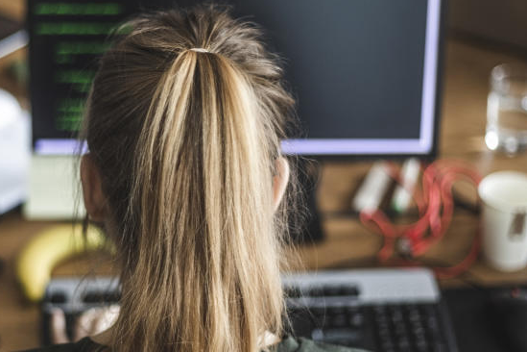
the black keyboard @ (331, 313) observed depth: 1586 millimetres.
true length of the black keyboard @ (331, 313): 423 millimetres.
